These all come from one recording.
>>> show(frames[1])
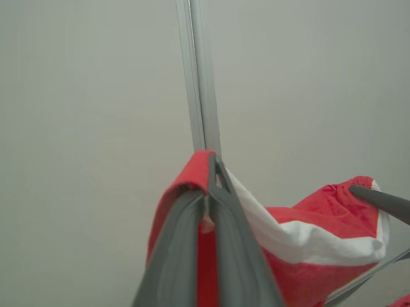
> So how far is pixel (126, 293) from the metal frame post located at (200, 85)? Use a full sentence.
The distance separating pixel (126, 293) and the metal frame post located at (200, 85) is roughly 19.4 inches.
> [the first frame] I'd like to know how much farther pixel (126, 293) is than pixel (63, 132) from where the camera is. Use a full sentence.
Compared with pixel (63, 132), pixel (126, 293) is farther from the lens by 2.7 inches.
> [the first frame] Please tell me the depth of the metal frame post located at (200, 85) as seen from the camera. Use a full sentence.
Relative to the camera, the metal frame post located at (200, 85) sits at a depth of 18.8 inches.
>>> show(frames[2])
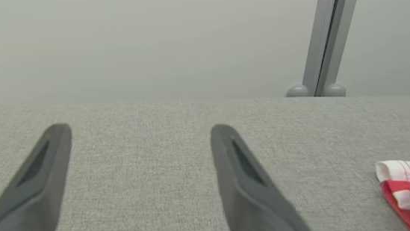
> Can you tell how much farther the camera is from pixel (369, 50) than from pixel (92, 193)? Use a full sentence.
Measured from the camera, pixel (369, 50) sits behind pixel (92, 193) by 17.9 inches.
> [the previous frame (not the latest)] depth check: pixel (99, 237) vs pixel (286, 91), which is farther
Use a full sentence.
Measured from the camera, the farther of pixel (99, 237) and pixel (286, 91) is pixel (286, 91).
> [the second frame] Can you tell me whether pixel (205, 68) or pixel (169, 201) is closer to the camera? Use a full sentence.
In the depth comparison of pixel (205, 68) and pixel (169, 201), the closer one is pixel (169, 201).
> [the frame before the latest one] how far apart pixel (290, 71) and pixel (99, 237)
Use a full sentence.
The segment joining pixel (290, 71) and pixel (99, 237) has a length of 23.9 inches.
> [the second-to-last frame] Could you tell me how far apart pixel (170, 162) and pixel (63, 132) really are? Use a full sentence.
The segment joining pixel (170, 162) and pixel (63, 132) has a length of 8.3 inches.
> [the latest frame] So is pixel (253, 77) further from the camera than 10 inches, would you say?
Yes
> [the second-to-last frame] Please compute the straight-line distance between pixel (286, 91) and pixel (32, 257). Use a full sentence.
Pixel (286, 91) and pixel (32, 257) are 26.7 inches apart.
